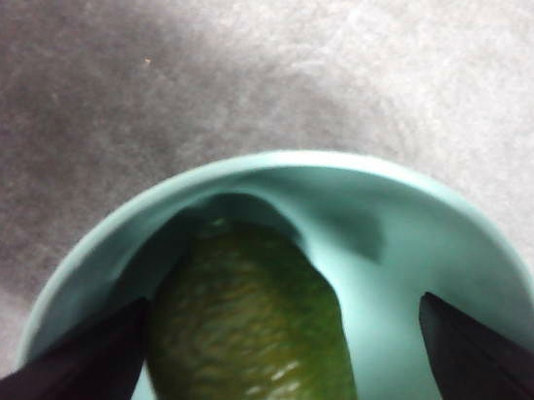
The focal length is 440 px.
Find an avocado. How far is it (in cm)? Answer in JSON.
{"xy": [248, 353], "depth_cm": 9.1}
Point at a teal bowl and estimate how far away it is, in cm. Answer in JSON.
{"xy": [391, 237], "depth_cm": 13.3}
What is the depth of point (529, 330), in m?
0.110
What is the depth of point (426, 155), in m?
0.155
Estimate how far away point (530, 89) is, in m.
0.156
